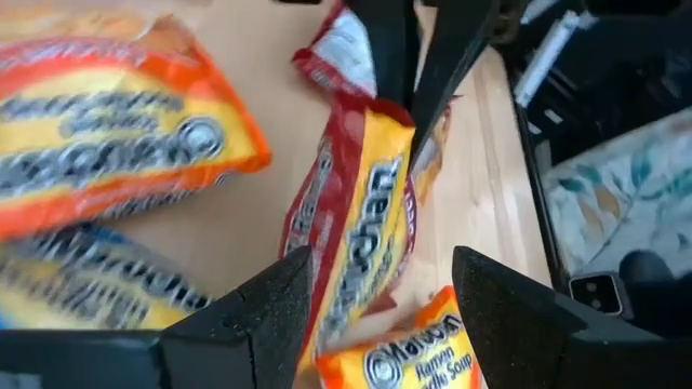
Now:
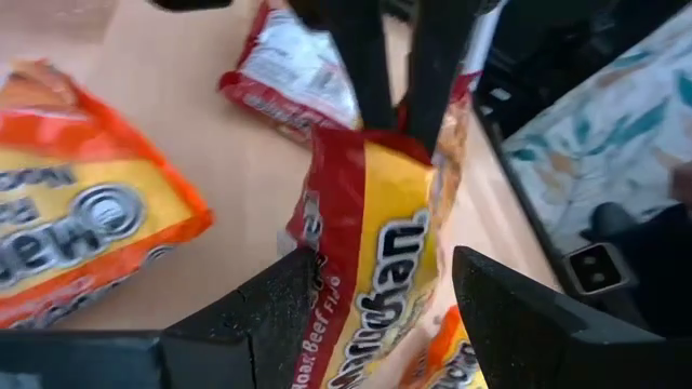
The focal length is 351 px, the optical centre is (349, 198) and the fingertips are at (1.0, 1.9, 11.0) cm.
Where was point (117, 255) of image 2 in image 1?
[200, 170]
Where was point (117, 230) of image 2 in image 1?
[203, 153]
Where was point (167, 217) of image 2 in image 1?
[238, 151]
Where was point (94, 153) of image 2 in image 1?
[198, 93]
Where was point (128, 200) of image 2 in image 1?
[214, 132]
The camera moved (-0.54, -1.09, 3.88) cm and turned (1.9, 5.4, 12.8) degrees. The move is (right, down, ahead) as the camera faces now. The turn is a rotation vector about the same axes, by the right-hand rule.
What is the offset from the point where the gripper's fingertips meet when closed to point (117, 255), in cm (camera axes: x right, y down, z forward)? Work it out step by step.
In image 1: (200, 170)
Lens distortion: small
With the camera's turn undone = (200, 170) rotated by (-1.9, -5.4, -12.8) degrees = (158, 220)
Disparity in x = 158 - 117 = 41 px
Pixels from centre = 158 - 349 = -191 px
Depth = (focal length * move right - pixels from centre * move ahead) / disparity = (351 * (-0.54) - (-191) * 3.88) / 41 = (-189.54 - (-741.08)) / 41 = 551.54 / 41 = 13.5 cm
Right of the camera = (x - centre x) * depth / focal length = (117 - 349) * 13.5 / 351 = -8.9 cm
Down from the camera = (y - centre y) * depth / focal length = (255 - 198) * 13.5 / 351 = 2.2 cm
Offset = (right, down, depth) - fingertips = (-8.9, 2.2, 13.5) - (1.0, 1.9, 11.0) = (-9.9, 0.3, 2.5) cm
Is that point where the fingertips would close? no
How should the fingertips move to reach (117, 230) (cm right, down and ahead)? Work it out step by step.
In image 1: (203, 153)
Lens distortion: small
With the camera's turn undone = (203, 153) rotated by (-1.9, -5.4, -12.8) degrees = (158, 202)
Disparity in x = 158 - 117 = 41 px
Pixels from centre = 158 - 349 = -191 px
Depth = (focal length * move right - pixels from centre * move ahead) / disparity = (351 * (-0.54) - (-191) * 3.88) / 41 = (-189.54 - (-741.08)) / 41 = 551.54 / 41 = 13.5 cm
Right of the camera: about -9.1 cm
Down from the camera: about 1.3 cm
Offset = (right, down, depth) - fingertips = (-9.1, 1.3, 13.5) - (1.0, 1.9, 11.0) = (-10.1, -0.6, 2.5) cm
Is that point where the fingertips would close? no
